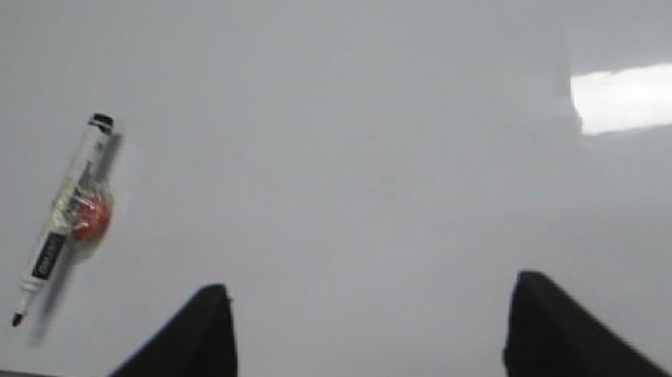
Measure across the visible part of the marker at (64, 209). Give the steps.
Physical size ~ 13.8 cm
Edges: (14, 326), (105, 116)
Apparent size = sqrt((105 - 14)**2 + (326 - 116)**2) = 229 px
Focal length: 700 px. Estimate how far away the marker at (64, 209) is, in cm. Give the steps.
Distance from the camera = focal length * physical size / apparent size = 700 * 13.8 / 229 = 42.2 cm
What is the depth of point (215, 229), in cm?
40.9
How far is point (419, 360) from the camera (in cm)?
32.7
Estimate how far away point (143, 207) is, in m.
0.44
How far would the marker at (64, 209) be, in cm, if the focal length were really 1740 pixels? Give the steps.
Distance from the camera = focal length * physical size / apparent size = 1740 * 13.8 / 229 = 104.9 cm
